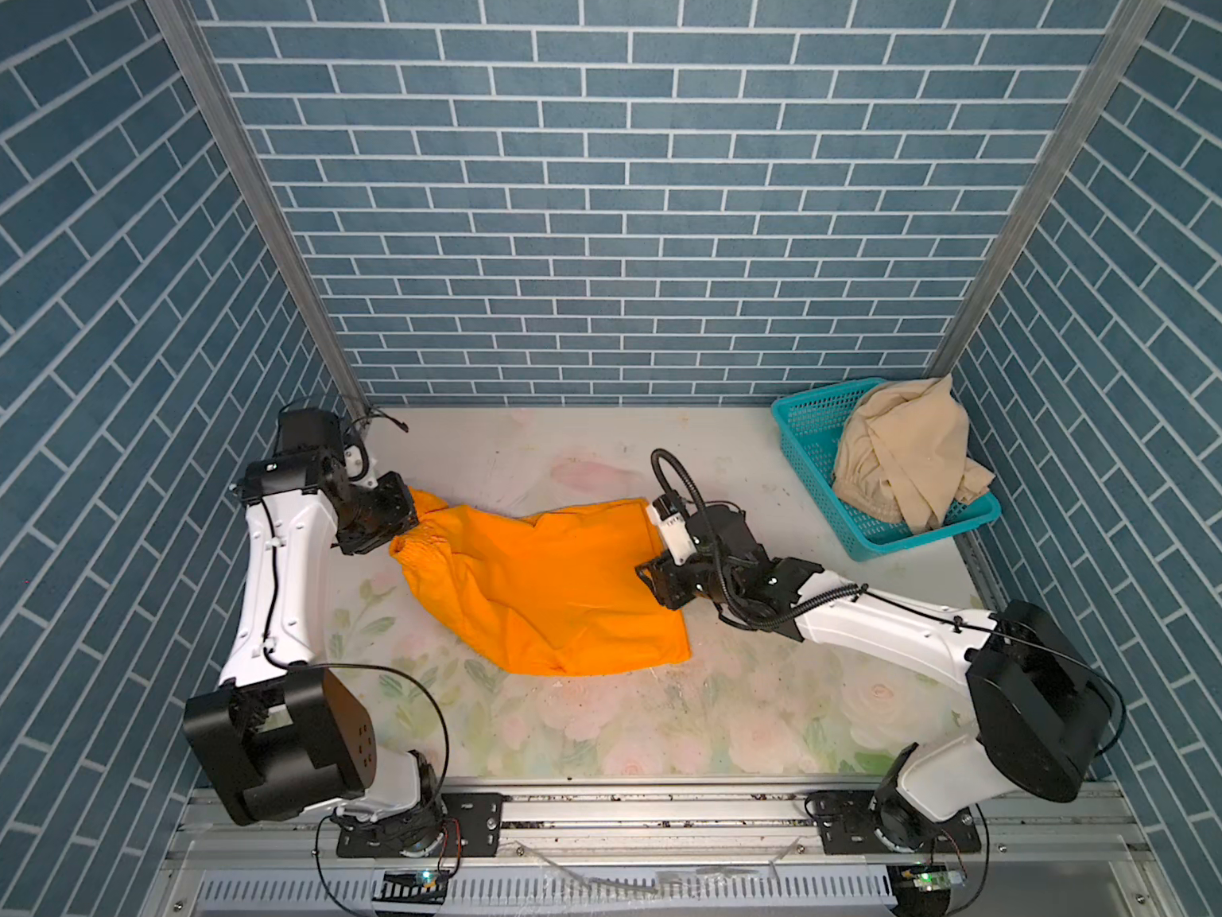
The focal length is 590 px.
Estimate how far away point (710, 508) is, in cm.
70.1
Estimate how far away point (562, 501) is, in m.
1.104
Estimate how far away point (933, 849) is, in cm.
72.7
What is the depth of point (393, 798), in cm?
59.5
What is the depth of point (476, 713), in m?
0.853
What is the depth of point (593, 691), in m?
0.868
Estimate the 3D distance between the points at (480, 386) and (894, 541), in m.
0.854
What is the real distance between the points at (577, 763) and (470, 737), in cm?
15.6
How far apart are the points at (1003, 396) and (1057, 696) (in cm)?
69.8
